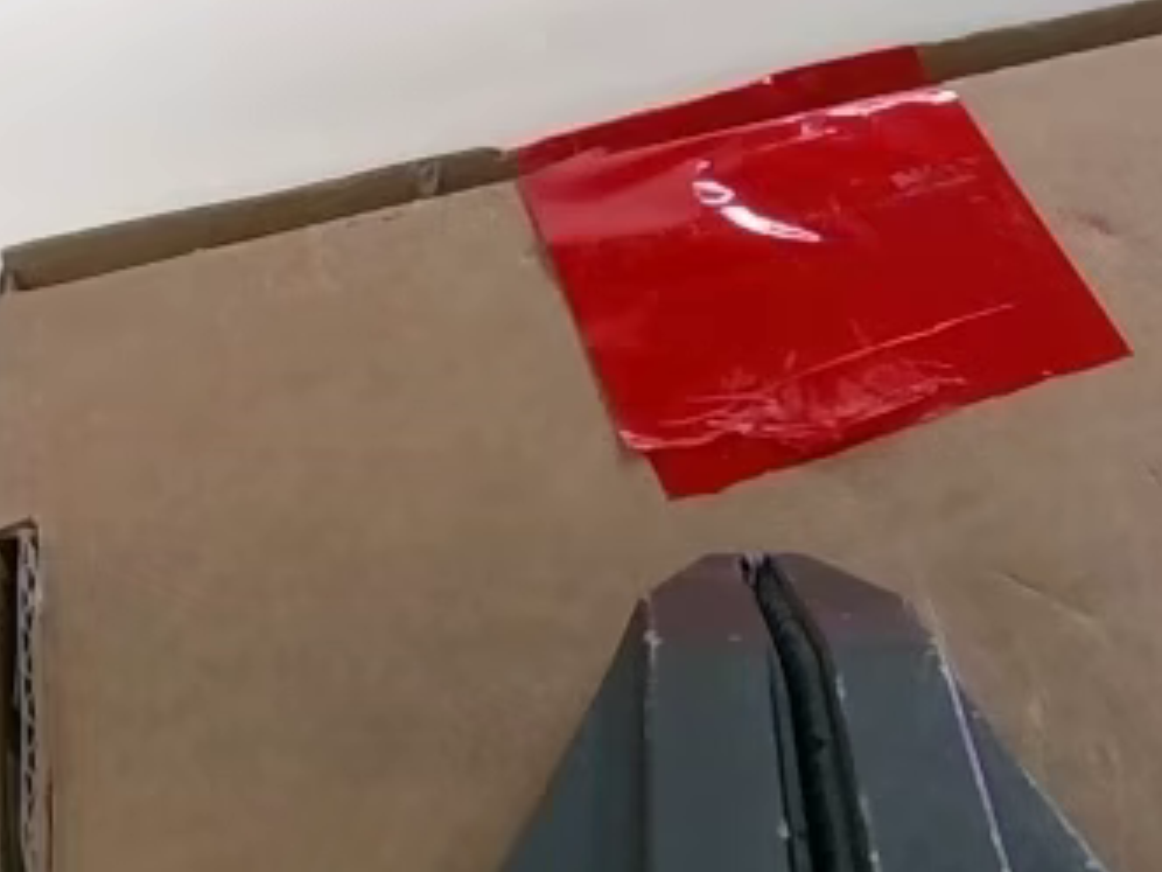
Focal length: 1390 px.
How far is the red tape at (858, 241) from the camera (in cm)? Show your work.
True span ≈ 4.3 cm
Edge pixels: (581, 333), (1020, 188)
Apparent span = √((1020 - 581)² + (333 - 188)²) = 462 px
Depth = focal length · true span / apparent span = 1390 · 4.3 / 462 = 12.9 cm
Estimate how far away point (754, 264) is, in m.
0.124
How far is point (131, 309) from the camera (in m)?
0.123
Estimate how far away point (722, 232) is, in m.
0.126
